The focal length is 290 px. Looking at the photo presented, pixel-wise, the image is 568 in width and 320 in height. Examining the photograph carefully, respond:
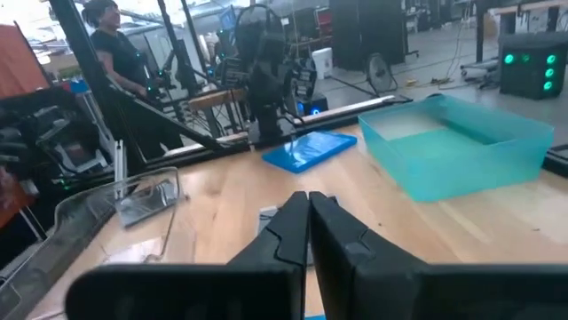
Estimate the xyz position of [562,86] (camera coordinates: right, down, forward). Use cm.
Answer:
(267.5, -67.7, 271.6)

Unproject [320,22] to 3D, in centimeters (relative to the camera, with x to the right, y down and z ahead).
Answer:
(71.9, -253.9, 537.6)

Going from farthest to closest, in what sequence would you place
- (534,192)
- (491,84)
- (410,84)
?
1. (410,84)
2. (491,84)
3. (534,192)

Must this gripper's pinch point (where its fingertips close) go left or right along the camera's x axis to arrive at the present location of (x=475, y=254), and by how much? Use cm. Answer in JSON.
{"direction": "right", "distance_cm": 18.4}

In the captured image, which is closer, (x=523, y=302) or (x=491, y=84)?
(x=523, y=302)

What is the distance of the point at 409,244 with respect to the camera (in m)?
0.32

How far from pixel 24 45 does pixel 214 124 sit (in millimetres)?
2191

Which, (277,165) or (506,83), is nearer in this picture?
(277,165)

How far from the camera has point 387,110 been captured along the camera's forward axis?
1.906 feet

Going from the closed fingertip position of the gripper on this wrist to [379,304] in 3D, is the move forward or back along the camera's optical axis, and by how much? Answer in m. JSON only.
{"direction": "back", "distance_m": 0.058}

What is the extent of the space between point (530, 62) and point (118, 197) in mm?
3668

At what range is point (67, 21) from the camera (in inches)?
24.08

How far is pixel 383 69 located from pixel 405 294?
4.62m

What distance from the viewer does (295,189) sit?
1.630 feet

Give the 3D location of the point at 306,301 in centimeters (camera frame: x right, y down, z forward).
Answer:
(2.4, 14.2, 28.1)

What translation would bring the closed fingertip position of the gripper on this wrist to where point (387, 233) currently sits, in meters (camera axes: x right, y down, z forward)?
(0.116, 0.073, 0.236)

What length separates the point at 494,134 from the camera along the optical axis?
448mm

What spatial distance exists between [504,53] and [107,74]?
375.8 cm

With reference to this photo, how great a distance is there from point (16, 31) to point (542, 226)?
3.79 meters

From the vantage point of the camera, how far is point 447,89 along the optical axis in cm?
362.8

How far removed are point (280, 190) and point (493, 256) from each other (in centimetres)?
31.4

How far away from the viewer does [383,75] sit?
13.902ft

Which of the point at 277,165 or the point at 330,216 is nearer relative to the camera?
the point at 330,216

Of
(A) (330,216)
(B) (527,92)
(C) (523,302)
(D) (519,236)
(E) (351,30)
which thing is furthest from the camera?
(E) (351,30)

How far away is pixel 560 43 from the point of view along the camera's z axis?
8.440 ft

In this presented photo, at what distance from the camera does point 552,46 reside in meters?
2.58

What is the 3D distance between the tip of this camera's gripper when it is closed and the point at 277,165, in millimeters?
496
